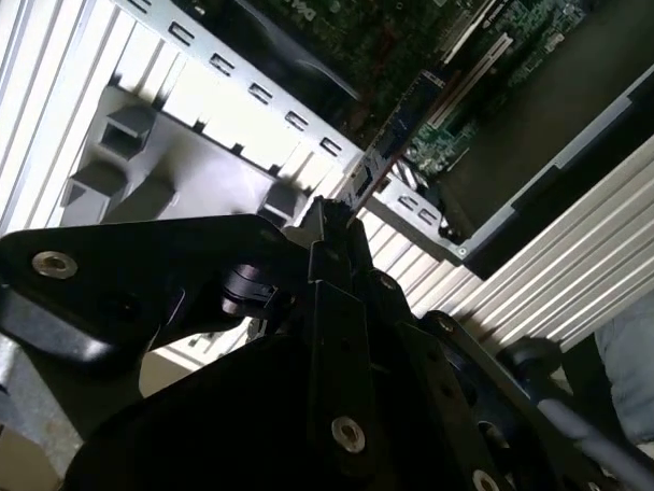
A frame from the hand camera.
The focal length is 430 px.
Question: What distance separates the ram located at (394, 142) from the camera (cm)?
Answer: The ram located at (394, 142) sits about 14.7 cm away.

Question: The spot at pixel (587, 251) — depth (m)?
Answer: Depth: 0.454 m.

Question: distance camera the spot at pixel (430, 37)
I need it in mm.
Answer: Estimated at 339 mm.

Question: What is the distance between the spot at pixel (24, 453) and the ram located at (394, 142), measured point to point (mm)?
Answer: Best guess: 2487 mm.

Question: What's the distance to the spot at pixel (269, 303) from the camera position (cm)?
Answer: Around 10.6 cm.

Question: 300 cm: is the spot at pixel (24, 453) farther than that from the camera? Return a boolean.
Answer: False

